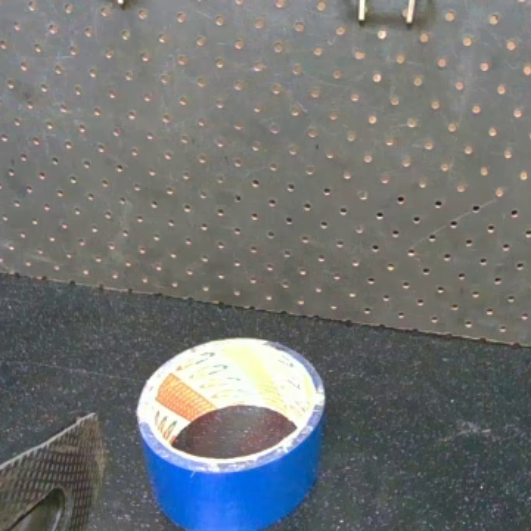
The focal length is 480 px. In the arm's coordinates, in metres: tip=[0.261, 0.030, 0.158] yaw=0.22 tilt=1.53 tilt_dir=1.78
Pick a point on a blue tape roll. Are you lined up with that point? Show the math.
Blue tape roll: at (230, 434)
Going straight down, the gripper lands: below the picture
Error right in the picture ≈ -0.046 m
Error up in the picture ≈ 0.120 m
Picture right, in the arm's axes = (cos(yaw), sin(yaw)) = (cos(0.22), sin(0.22)) = (0.976, 0.218)
Picture up, in the arm's axes = (-sin(yaw), cos(yaw)) = (-0.218, 0.976)
Move = error right × picture right + error up × picture up = -0.046 × (0.976, 0.218) + 0.120 × (-0.218, 0.976) = (-0.071, 0.107) m
Goal = tip + move = (0.261, 0.030) + (-0.071, 0.107) = (0.190, 0.137) m
Distance to move = √((-0.071)² + 0.107²) = 0.128 m
Lined up (within 0.02 m)? 0.128 ≥ 0.02, so no
